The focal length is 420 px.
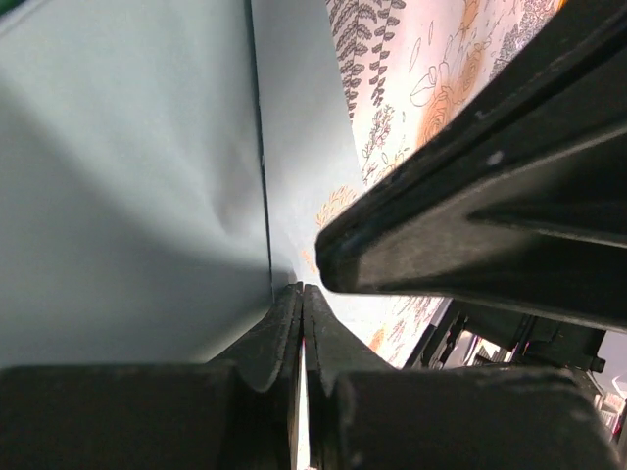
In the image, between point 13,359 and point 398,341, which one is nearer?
point 13,359

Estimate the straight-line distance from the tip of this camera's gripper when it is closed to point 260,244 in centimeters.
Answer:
3.4

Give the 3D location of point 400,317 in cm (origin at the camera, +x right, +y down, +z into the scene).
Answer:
(6.2, 5.9, 30.1)

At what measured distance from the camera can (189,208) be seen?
3.69 inches

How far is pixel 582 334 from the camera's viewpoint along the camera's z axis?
1.278 feet

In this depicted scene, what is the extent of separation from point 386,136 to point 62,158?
0.128m

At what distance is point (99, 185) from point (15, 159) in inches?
0.55

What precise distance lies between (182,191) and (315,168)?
5.2 cm

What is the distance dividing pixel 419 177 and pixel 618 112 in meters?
0.033

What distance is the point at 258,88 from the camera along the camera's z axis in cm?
9.8

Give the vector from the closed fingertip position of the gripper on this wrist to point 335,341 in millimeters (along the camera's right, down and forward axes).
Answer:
(9, 2, -59)

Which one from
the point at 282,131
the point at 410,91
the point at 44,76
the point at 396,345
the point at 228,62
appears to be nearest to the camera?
the point at 44,76

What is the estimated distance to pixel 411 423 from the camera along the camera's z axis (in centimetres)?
3.1

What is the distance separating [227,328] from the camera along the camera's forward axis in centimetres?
12.5

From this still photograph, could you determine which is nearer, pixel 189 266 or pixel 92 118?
pixel 92 118

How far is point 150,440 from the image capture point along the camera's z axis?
0.098ft

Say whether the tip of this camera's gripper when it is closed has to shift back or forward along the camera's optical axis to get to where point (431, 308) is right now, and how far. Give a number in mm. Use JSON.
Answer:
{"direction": "forward", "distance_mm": 236}

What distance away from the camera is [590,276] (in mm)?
97

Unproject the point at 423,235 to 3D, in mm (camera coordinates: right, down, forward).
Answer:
(22, 0, 86)

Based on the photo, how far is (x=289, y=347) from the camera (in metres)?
0.088

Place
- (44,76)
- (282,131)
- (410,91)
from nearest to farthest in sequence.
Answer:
1. (44,76)
2. (282,131)
3. (410,91)

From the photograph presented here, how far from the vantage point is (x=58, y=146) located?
0.066 meters

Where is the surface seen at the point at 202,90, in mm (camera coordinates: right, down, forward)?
(-22, -29, 85)

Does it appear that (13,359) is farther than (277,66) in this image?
No

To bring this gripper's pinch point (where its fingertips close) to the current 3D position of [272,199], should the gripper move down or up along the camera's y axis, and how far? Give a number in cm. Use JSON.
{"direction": "up", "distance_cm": 3.0}
